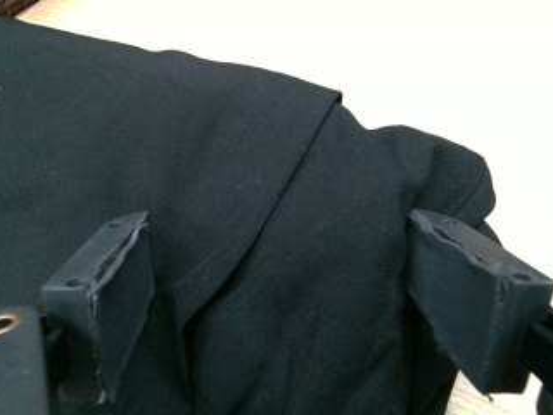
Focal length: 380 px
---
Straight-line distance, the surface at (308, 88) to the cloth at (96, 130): nine centimetres.
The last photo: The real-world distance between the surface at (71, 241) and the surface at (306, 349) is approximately nine centimetres.
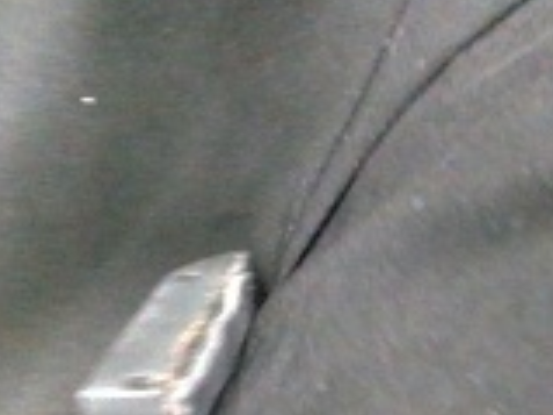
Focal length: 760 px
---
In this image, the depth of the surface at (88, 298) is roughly eleven centimetres.
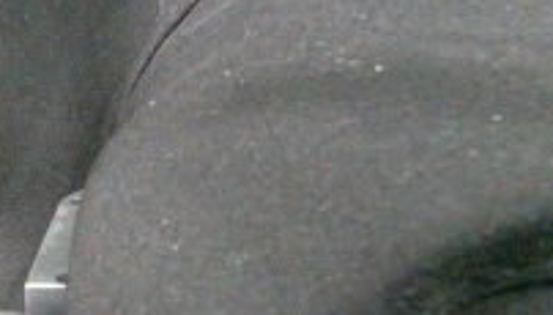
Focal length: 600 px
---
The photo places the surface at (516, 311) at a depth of six centimetres.
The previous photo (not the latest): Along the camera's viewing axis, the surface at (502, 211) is seven centimetres out.
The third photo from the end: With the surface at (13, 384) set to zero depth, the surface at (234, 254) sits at six centimetres.
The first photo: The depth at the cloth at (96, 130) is sixteen centimetres.
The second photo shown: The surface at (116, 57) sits eleven centimetres from the camera.
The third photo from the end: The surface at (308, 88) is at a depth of sixteen centimetres.
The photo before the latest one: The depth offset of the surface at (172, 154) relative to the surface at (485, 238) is four centimetres.
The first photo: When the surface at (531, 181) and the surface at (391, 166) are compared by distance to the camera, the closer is the surface at (391, 166).
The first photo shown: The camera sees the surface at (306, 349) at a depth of nine centimetres.
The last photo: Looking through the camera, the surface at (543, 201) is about six centimetres away.
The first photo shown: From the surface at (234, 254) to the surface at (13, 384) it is six centimetres.
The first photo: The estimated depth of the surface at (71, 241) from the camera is thirteen centimetres.
